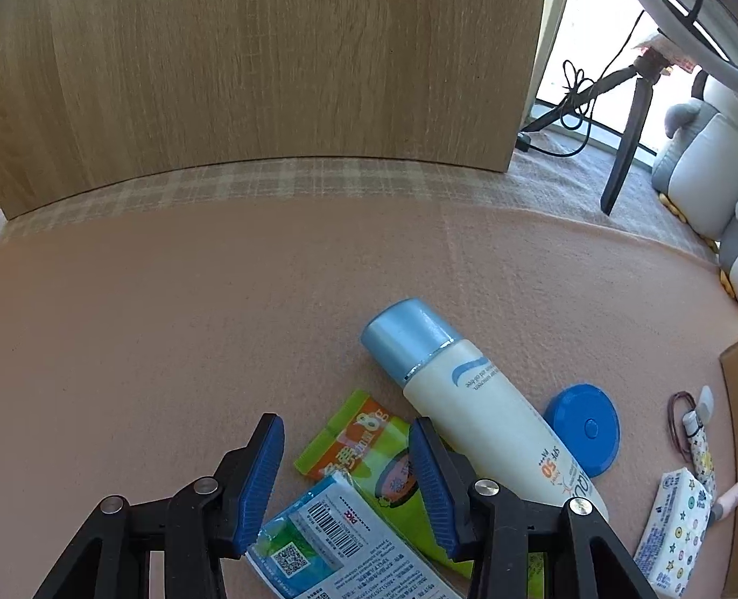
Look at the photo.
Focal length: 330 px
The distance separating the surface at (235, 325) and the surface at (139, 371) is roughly six centimetres.
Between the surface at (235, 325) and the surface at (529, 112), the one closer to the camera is the surface at (235, 325).
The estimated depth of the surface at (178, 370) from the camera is fourteen centimetres.
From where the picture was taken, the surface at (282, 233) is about nineteen centimetres away.
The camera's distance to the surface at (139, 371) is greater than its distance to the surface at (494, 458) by three centimetres.
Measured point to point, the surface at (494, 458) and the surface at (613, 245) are twenty-two centimetres apart.
